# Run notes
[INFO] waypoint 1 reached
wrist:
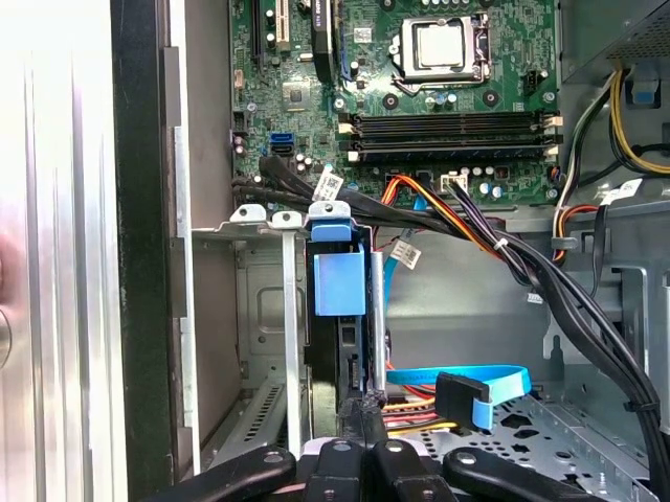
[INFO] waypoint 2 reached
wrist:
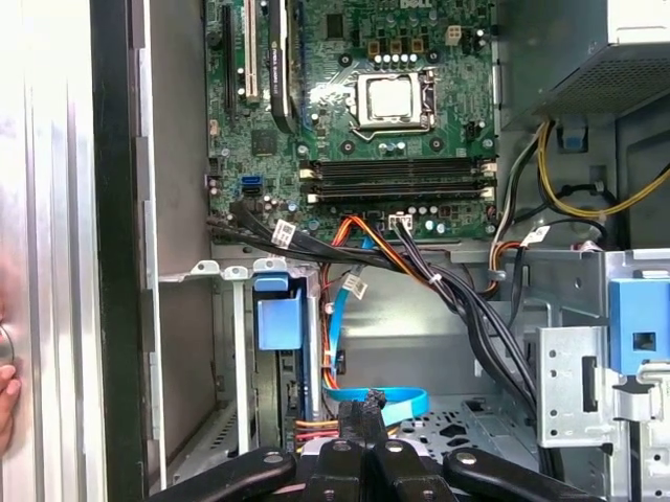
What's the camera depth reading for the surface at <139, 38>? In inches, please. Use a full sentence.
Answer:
The photo places the surface at <139, 38> at a depth of 8.0 inches.
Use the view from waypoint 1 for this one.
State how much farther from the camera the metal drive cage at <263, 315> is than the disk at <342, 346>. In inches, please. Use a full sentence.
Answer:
Seen from the camera, the metal drive cage at <263, 315> lies further off than the disk at <342, 346> by about 5.9 inches.
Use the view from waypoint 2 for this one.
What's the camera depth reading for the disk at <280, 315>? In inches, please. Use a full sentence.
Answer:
Relative to the camera, the disk at <280, 315> sits at a depth of 8.5 inches.
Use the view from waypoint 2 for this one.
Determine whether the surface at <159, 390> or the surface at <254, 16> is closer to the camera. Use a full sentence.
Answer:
Looking at the surface at <159, 390> and the surface at <254, 16>, the camera sits closer to the surface at <159, 390>.
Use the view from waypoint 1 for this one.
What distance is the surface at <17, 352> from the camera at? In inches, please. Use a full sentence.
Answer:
The z-distance from the camera to the surface at <17, 352> is 13.4 inches.
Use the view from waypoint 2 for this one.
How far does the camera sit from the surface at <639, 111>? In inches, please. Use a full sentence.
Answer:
The distance from the camera to the surface at <639, 111> is 13.0 inches.
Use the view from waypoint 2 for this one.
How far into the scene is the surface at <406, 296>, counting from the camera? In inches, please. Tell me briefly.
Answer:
The depth at the surface at <406, 296> is 14.6 inches.
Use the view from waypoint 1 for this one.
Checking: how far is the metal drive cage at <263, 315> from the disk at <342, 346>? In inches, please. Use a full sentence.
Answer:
The metal drive cage at <263, 315> and the disk at <342, 346> are 6.4 inches apart.
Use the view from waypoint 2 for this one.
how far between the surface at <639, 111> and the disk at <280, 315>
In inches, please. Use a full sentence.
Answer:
Measured point to point, the surface at <639, 111> and the disk at <280, 315> are 13.0 inches apart.
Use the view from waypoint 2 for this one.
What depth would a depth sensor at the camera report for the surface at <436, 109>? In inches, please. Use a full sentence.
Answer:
The range from the camera to the surface at <436, 109> is 13.7 inches.
